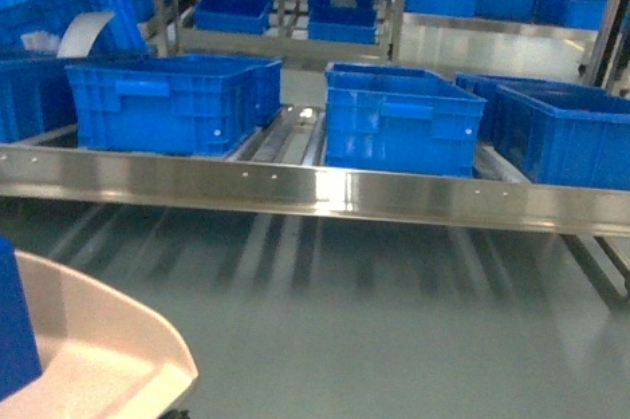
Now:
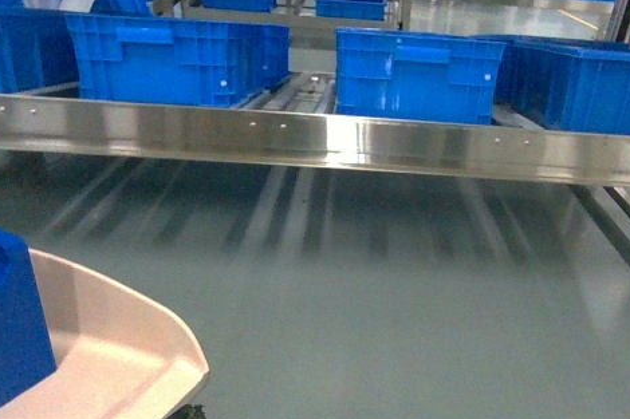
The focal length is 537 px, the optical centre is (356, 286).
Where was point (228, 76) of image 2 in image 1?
[222, 126]
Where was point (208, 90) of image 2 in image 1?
[202, 139]
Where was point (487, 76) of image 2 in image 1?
[468, 131]
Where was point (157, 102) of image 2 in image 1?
[153, 150]
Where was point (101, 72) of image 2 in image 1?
[99, 121]
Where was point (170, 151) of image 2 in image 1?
[163, 198]
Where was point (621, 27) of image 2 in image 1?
[600, 67]
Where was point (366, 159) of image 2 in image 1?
[354, 208]
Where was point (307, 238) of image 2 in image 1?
[297, 273]
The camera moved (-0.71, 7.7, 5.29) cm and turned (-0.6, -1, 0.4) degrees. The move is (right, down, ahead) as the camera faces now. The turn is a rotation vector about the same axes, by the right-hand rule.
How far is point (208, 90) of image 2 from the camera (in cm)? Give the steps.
Same point in image 1: (202, 139)
Lens distortion: small
Without the rotation = (202, 139) rotated by (0.6, 1, -0.4) degrees = (211, 135)
Shift in y = 135 - 90 = 45 px
Pixels from centre = 135 - 286 = -151 px
Depth = (focal length × move down - pixels from centre × move ahead) / shift = (537 × 7.7 - (-151) × 5.29) / 45 = (4134.9 - (-798.79)) / 45 = 4933.69 / 45 = 109.6 cm
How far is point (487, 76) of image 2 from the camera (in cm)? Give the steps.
Same point in image 1: (468, 131)
Lens distortion: small
Without the rotation = (468, 131) rotated by (0.6, 1, -0.4) degrees = (477, 123)
Shift in y = 123 - 76 = 47 px
Pixels from centre = 123 - 286 = -163 px
Depth = (focal length × move down - pixels from centre × move ahead) / shift = (537 × 7.7 - (-163) × 5.29) / 47 = (4134.9 - (-862.27)) / 47 = 4997.17 / 47 = 106.3 cm
